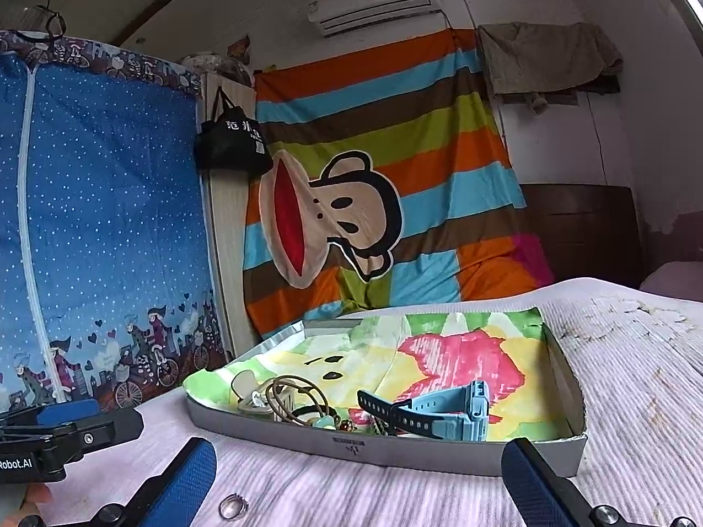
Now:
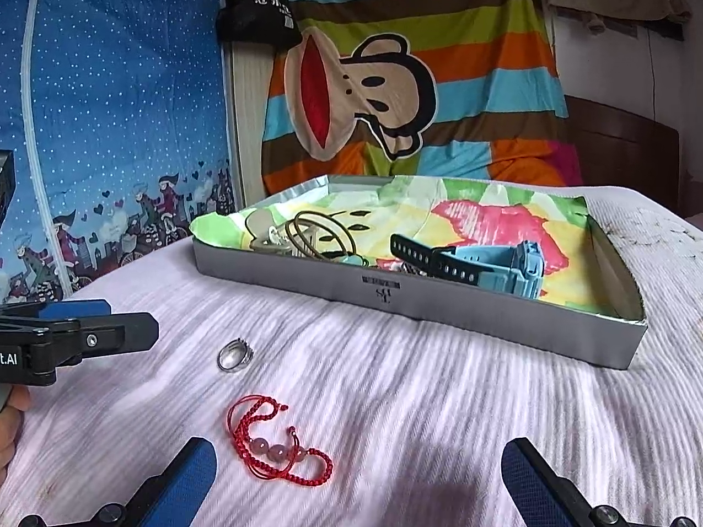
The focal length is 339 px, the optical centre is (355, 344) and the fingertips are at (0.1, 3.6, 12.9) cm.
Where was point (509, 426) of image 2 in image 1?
out of view
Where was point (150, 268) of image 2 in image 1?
[150, 421]
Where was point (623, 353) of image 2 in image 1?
[569, 463]
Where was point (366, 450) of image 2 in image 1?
out of view
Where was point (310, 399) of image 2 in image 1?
out of view
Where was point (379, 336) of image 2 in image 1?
[351, 487]
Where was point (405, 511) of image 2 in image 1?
out of view
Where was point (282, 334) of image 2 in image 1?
[271, 489]
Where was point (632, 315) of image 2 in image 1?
[577, 427]
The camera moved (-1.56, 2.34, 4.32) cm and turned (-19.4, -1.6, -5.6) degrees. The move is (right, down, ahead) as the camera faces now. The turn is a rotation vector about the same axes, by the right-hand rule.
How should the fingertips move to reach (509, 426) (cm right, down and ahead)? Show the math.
In image 1: out of view, so can't triangulate
Estimated depth ≈ 13.4 cm
Right of the camera ≈ 6.7 cm
Down from the camera ≈ 3.6 cm
Offset = (right, down, depth) − fingertips = (6.7, 3.6, 13.4) − (0.1, 3.6, 12.9) = (6.6, 0.0, 0.5) cm
Between the fingers? no
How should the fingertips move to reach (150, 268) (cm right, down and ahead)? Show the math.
In image 1: (150, 421)
Lens distortion: too large to triangulate
Estimated depth ≈ 26.3 cm
Right of the camera ≈ -18.6 cm
Down from the camera ≈ -6.9 cm
Offset = (right, down, depth) − fingertips = (-18.6, -6.9, 26.3) − (0.1, 3.6, 12.9) = (-18.7, -10.5, 13.4) cm
Between the fingers? no
